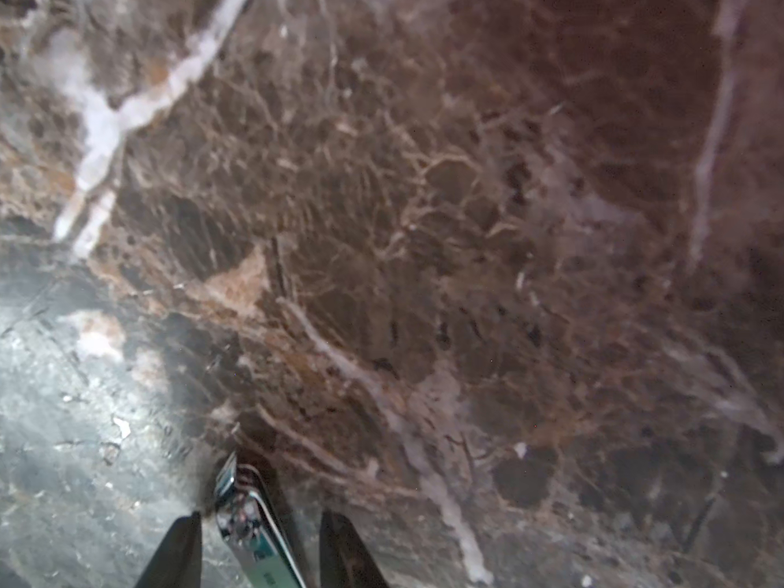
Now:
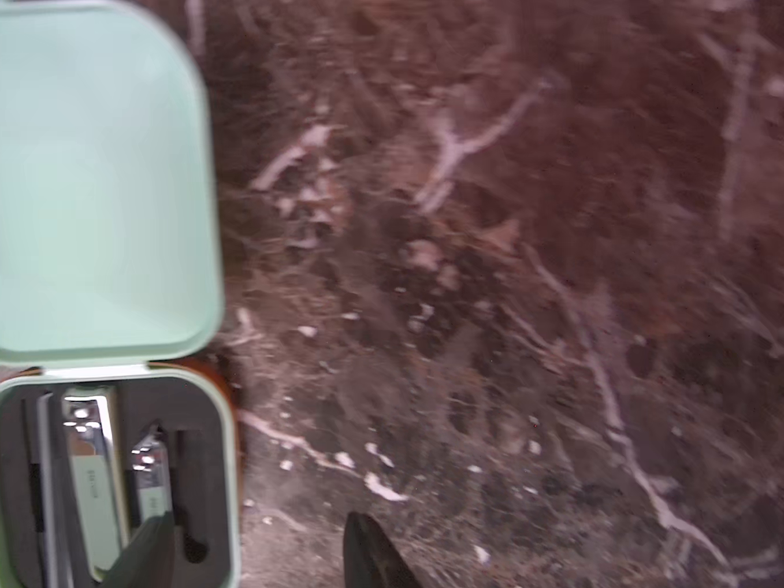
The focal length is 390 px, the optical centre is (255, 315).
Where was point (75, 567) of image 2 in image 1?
out of view
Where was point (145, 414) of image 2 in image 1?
out of view
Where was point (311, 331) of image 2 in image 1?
out of view
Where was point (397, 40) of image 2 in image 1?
out of view
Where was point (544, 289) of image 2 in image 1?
[336, 380]
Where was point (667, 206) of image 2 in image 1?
[580, 203]
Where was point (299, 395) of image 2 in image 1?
out of view
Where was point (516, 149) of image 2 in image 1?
[244, 111]
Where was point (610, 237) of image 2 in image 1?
[460, 276]
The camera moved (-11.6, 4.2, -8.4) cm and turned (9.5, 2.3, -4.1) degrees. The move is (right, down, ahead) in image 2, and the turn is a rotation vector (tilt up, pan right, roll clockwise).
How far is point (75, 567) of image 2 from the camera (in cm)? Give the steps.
Same point in image 1: out of view, so can't triangulate
Depth by eye ≈ 17.1 cm
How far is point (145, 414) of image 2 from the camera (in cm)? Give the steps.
Same point in image 1: out of view, so can't triangulate
Depth by eye ≈ 16.5 cm
